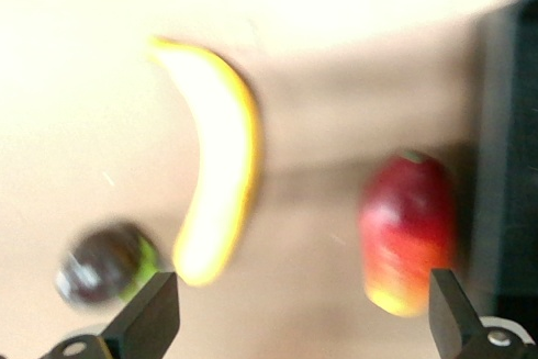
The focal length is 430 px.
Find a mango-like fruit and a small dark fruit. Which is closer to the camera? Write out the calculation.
Mango-like fruit: pixel (408, 230), depth ≈ 27.4 cm
Small dark fruit: pixel (104, 266), depth ≈ 31.1 cm
Compare the depths: 27.4 < 31.1
Answer: mango-like fruit
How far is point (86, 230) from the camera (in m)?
0.359
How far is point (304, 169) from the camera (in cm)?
32.8
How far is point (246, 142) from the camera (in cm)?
30.3
